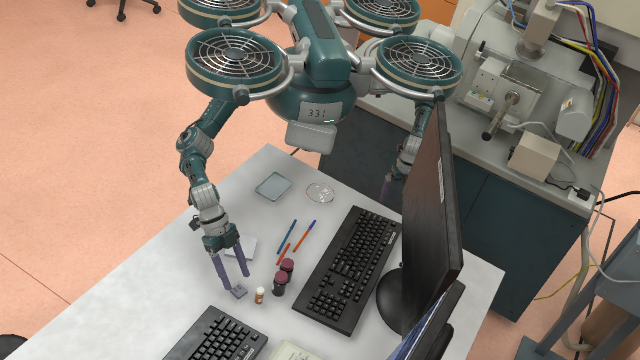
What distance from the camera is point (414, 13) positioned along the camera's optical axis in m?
1.750

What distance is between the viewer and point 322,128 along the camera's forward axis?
1600 mm

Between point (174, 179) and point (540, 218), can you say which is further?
point (174, 179)

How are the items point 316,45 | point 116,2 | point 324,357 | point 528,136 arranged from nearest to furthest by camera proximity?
point 324,357 < point 316,45 < point 528,136 < point 116,2

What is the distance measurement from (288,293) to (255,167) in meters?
0.482

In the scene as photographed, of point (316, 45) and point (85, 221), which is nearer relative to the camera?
point (316, 45)

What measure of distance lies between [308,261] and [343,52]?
568 mm

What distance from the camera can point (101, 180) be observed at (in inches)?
104.16

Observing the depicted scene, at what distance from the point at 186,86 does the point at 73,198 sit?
103.3 centimetres

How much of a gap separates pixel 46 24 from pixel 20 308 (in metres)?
2.081

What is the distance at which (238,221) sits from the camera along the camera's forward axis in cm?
162.0

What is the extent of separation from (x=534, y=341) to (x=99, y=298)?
1.799m

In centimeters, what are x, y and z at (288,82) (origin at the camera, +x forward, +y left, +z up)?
(138.6, 7.7, 23.7)

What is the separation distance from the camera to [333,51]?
146.7 centimetres

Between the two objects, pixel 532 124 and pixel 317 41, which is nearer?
pixel 317 41

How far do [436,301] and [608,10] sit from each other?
1.311 m

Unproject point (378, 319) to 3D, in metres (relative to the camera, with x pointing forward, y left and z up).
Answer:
(1.461, -0.150, -0.358)

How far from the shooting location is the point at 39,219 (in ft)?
7.944

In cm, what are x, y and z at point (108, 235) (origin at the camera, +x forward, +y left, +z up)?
(242.4, 90.0, -23.6)

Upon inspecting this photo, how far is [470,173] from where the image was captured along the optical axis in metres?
2.136

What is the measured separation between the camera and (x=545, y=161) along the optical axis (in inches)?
76.95

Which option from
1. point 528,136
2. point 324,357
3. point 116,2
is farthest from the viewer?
point 116,2

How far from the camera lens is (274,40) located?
3847mm
